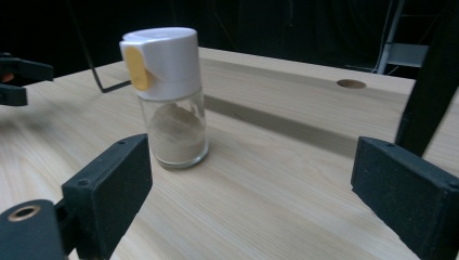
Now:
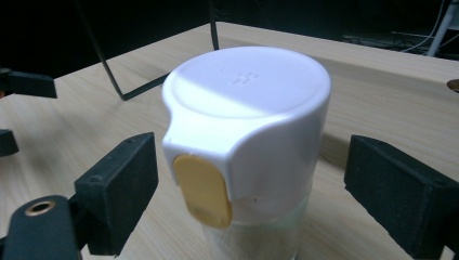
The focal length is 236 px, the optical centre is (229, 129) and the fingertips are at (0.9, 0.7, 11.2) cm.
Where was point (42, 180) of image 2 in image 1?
[38, 136]
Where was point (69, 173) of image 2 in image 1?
[60, 132]
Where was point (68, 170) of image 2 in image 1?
[59, 130]
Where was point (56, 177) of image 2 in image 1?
[49, 134]
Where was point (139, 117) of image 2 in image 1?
[114, 102]
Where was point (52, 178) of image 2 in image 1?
[46, 134]
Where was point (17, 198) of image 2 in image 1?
[21, 146]
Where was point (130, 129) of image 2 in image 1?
[107, 108]
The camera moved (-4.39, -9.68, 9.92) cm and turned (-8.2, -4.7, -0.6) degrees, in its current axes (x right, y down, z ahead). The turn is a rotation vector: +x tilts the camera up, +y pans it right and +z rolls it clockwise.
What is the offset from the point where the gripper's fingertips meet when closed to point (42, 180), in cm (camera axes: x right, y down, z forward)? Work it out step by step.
Same point in image 1: (38, 136)
Lens distortion: small
With the camera's turn undone = (38, 136) rotated by (8.2, 4.7, 0.6) degrees = (67, 101)
Shift in y = 101 - 180 = -79 px
Pixels from centre = 101 - 129 = -28 px
Depth = (focal length × move down - pixels from centre × move ahead) / shift = (236 × (-9.68) - (-28) × 9.92) / (-79) = (-2284.48 - (-277.76)) / (-79) = -2006.72 / (-79) = 25.4 cm
Right of the camera ≈ -20.3 cm
Down from the camera ≈ 5.5 cm
From the fingertips = (right, down, depth) - fingertips = (-20.3, 5.5, 25.4) - (0.9, 0.7, 11.2) = (-21.2, 4.8, 14.2) cm
Would the fingertips close on that exact spot? no
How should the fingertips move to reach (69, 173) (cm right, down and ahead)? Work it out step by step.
Same point in image 1: (60, 132)
Lens distortion: small
With the camera's turn undone = (60, 132) rotated by (8.2, 4.7, 0.6) degrees = (87, 97)
Shift in y = 97 - 173 = -76 px
Pixels from centre = 97 - 129 = -32 px
Depth = (focal length × move down - pixels from centre × move ahead) / shift = (236 × (-9.68) - (-32) × 9.92) / (-76) = (-2284.48 - (-317.44)) / (-76) = -1967.04 / (-76) = 25.9 cm
Right of the camera = (x - centre x) × depth / focal length = (69 - 229) × 25.9 / 236 = -17.6 cm
Down from the camera = (y - centre y) × depth / focal length = (173 - 129) × 25.9 / 236 = 4.8 cm
From the fingertips = (right, down, depth) - fingertips = (-17.6, 4.8, 25.9) - (0.9, 0.7, 11.2) = (-18.5, 4.1, 14.7) cm
Would the fingertips close on that exact spot? no
